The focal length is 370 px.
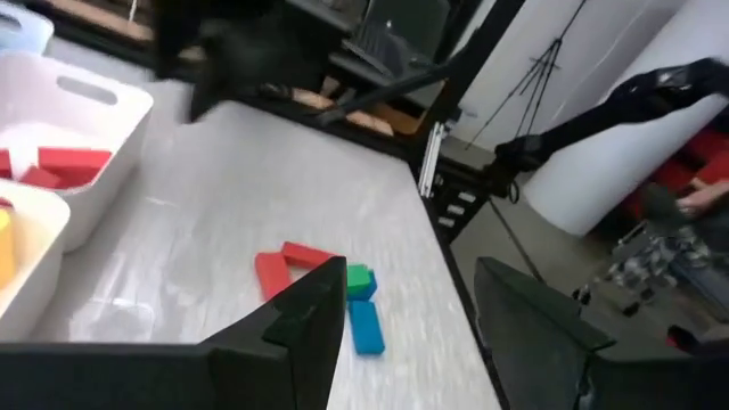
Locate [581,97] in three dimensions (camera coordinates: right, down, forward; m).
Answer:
(1.673, -0.875, 2.865)

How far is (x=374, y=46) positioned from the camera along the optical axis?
111.1 cm

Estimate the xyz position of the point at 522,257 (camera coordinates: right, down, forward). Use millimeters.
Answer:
(1014, 321, 2414)

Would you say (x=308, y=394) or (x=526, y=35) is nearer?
(x=308, y=394)

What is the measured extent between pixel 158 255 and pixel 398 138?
59.8 cm

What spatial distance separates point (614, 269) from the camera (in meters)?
1.925

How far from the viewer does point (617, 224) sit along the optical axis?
2.966m

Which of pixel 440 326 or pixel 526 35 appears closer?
pixel 440 326

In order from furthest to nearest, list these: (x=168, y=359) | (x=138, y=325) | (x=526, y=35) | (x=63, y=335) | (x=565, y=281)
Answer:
(x=526, y=35) > (x=565, y=281) > (x=138, y=325) > (x=63, y=335) > (x=168, y=359)

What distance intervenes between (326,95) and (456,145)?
7.905 ft

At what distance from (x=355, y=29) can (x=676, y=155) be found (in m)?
2.611

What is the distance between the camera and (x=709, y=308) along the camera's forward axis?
1.907m

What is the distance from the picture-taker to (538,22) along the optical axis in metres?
2.724

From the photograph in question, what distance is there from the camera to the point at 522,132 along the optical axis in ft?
10.497

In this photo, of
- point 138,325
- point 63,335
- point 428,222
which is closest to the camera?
point 63,335

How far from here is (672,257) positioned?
1.793m

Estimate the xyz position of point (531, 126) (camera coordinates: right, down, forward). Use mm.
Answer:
(1394, -700, 3131)

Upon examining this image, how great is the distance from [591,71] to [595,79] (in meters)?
0.066

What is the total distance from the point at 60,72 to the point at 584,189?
2993 millimetres

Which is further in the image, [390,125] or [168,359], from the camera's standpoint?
[390,125]

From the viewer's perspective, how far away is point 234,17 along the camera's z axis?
0.721ft

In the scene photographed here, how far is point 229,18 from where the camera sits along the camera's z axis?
0.216 metres

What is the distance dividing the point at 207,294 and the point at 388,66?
0.881m
